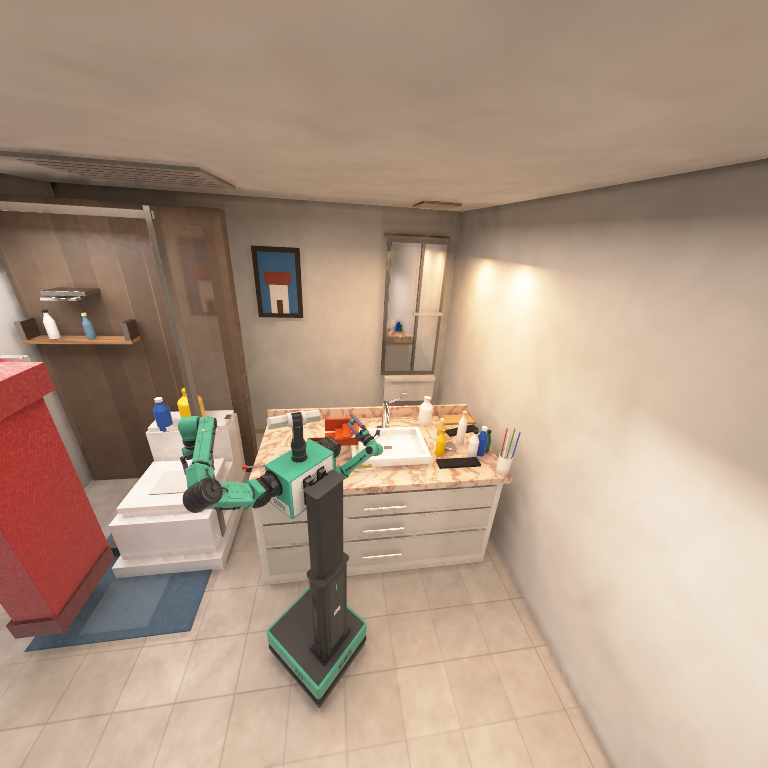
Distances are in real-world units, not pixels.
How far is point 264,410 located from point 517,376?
9.591ft

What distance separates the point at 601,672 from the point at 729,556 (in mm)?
1042

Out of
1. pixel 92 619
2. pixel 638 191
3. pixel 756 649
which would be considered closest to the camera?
pixel 756 649

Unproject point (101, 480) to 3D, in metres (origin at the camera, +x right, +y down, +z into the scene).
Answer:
(-2.778, 0.949, 3.135)

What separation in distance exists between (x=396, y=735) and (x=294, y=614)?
2.571ft

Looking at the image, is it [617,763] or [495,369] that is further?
[495,369]

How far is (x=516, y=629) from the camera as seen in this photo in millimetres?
2117

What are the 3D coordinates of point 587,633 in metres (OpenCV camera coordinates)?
(1.101, 1.350, 1.724)

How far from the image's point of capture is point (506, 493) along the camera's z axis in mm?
2520

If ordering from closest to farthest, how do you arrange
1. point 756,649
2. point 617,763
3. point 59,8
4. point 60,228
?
1. point 59,8
2. point 756,649
3. point 617,763
4. point 60,228

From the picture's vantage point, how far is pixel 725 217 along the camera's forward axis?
3.582ft

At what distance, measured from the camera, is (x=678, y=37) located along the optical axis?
18.02 inches

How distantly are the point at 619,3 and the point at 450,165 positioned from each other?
100.4 cm

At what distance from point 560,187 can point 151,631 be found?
138.15 inches

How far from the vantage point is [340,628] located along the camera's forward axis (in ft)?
5.667

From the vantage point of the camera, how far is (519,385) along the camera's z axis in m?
2.320

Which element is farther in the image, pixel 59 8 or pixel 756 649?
pixel 756 649

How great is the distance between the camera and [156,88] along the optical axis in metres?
0.729

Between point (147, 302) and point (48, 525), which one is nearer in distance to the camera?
point (48, 525)

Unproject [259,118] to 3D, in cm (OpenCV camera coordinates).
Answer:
(-34.6, -73.8, 88.7)

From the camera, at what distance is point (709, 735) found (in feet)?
3.816

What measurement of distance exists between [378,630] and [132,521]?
1817 millimetres

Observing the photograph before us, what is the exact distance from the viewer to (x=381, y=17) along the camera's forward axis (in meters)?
0.451
